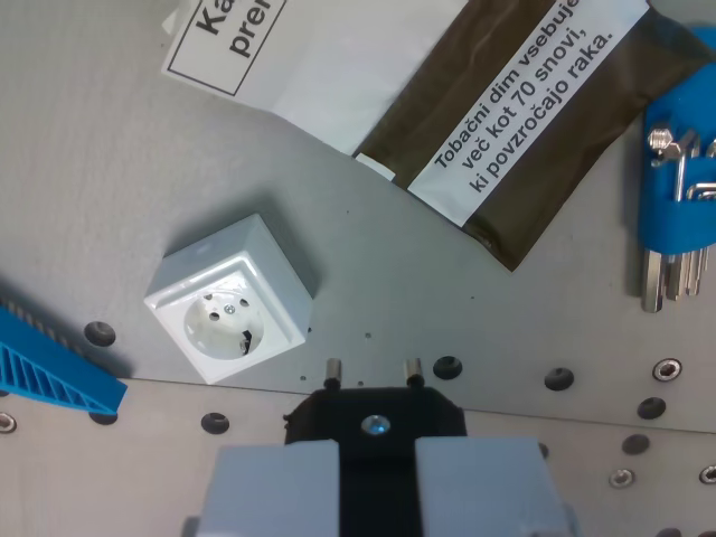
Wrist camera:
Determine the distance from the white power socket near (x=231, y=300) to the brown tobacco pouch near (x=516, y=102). 17.8 centimeters.
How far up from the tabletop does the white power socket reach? 5.3 centimeters.
